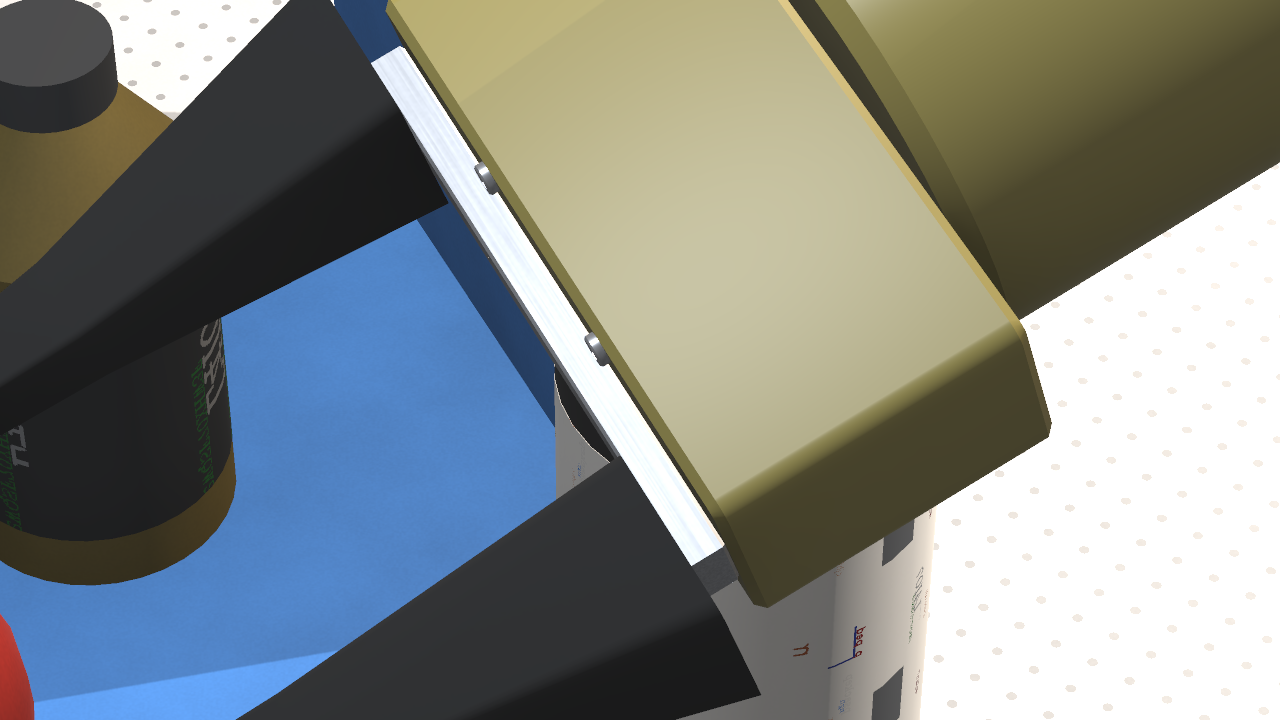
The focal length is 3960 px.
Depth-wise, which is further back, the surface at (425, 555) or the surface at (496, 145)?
the surface at (425, 555)
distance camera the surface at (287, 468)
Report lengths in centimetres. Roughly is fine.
94 centimetres
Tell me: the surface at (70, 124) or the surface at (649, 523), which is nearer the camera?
the surface at (649, 523)
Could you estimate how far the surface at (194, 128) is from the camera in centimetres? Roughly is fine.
59 centimetres
